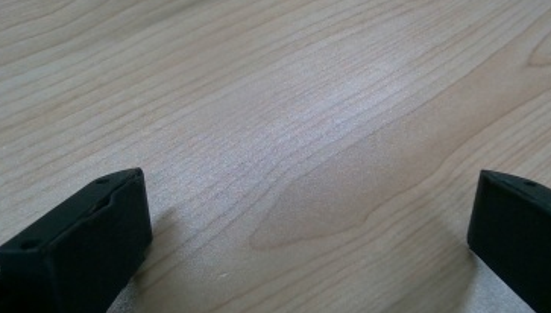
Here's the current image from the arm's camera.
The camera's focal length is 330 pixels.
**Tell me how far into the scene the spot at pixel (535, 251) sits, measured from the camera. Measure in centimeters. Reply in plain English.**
The spot at pixel (535, 251) sits 6.6 cm from the camera.

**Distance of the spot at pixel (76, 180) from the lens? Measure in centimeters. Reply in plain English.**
The z-distance from the camera to the spot at pixel (76, 180) is 10.4 cm.

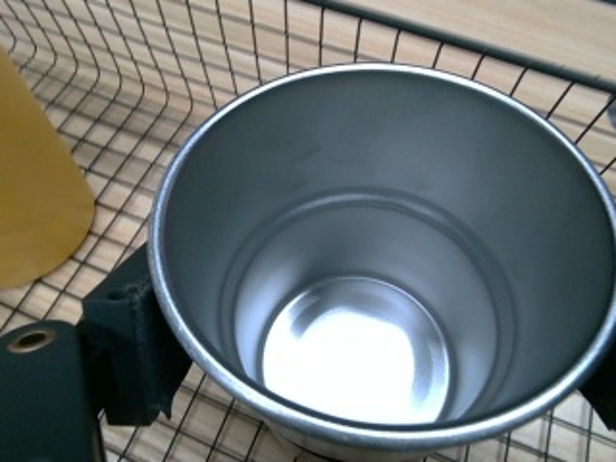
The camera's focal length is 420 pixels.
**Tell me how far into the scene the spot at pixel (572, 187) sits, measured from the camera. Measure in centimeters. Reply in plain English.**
The spot at pixel (572, 187) sits 7.3 cm from the camera.

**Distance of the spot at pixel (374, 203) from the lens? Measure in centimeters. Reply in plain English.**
The z-distance from the camera to the spot at pixel (374, 203) is 10.7 cm.

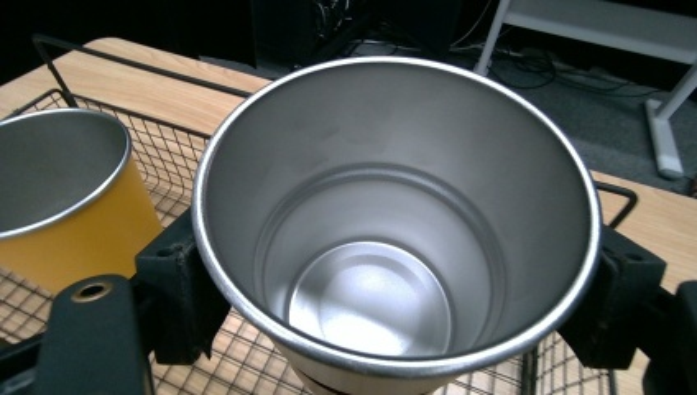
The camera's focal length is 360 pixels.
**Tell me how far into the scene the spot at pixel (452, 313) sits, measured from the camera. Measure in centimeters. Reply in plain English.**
The spot at pixel (452, 313) sits 10.8 cm from the camera.

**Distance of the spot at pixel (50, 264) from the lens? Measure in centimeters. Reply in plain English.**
The z-distance from the camera to the spot at pixel (50, 264) is 16.0 cm.

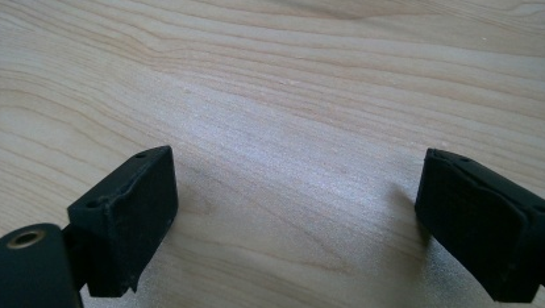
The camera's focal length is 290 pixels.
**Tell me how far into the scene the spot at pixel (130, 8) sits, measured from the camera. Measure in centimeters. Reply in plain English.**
The spot at pixel (130, 8) sits 14.5 cm from the camera.

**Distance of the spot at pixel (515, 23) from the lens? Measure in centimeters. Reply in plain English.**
The z-distance from the camera to the spot at pixel (515, 23) is 14.1 cm.

